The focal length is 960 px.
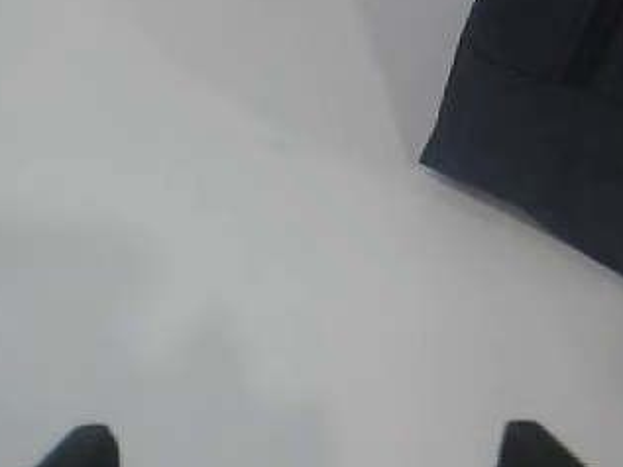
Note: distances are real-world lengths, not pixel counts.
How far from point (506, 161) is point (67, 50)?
0.202 m

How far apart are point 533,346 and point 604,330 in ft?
0.085

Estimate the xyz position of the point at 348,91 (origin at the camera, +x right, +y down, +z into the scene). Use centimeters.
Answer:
(1.6, -6.0, 40.7)

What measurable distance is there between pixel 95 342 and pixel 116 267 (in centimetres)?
3.2

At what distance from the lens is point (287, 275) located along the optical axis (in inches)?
13.56

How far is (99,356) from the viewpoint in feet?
1.055

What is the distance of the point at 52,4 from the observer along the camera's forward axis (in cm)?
44.0

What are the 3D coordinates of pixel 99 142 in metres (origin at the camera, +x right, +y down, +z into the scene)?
(-0.085, -0.037, 0.385)

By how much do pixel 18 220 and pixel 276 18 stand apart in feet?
0.501

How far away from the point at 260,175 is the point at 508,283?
0.338 ft

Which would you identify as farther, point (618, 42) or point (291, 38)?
point (291, 38)

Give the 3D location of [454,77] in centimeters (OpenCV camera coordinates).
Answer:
(4.8, -5.2, 32.4)

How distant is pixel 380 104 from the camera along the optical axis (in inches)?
15.80

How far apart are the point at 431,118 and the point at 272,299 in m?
0.111

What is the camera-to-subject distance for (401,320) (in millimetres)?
334

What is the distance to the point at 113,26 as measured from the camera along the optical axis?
0.430 m

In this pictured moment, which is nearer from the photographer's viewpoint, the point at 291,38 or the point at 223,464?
the point at 223,464

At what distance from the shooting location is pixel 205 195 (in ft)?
1.207

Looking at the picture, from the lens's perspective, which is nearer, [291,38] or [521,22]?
[521,22]

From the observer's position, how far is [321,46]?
0.425 m

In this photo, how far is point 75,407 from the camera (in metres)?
0.309
